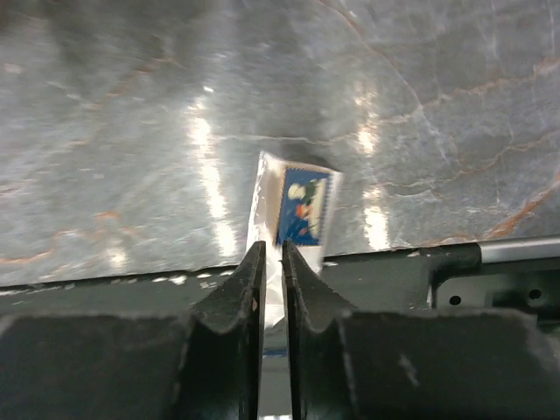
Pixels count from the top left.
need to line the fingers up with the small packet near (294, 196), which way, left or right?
right
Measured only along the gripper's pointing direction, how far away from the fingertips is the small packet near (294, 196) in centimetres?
3.1
